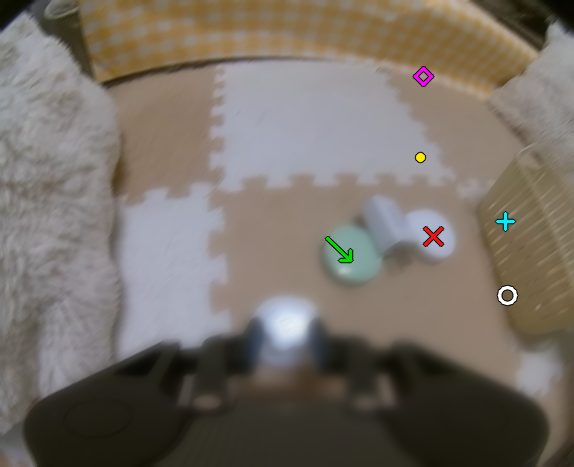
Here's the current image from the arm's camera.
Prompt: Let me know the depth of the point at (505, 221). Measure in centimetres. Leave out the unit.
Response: 20.6

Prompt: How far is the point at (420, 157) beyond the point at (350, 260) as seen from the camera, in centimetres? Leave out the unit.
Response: 8.2

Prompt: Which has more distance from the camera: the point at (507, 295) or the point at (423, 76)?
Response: point at (423, 76)

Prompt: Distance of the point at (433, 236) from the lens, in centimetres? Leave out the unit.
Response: 22.1

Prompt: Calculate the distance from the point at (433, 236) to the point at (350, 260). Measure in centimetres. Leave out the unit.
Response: 9.1

